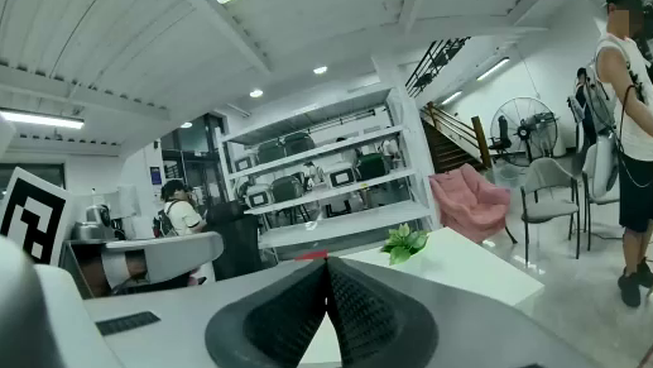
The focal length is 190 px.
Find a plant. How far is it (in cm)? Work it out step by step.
Position in the image: (406, 242)
Endpoints: (395, 228), (413, 255)
Apparent size = √((413 - 395)² + (255 - 228)²) = 32 px
True size ≈ 11.1 cm
Distance from the camera = focal length × true size / apparent size = 190 × 11.1 / 32 = 65.9 cm
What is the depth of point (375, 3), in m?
1.852
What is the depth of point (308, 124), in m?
2.384
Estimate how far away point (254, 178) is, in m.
2.534
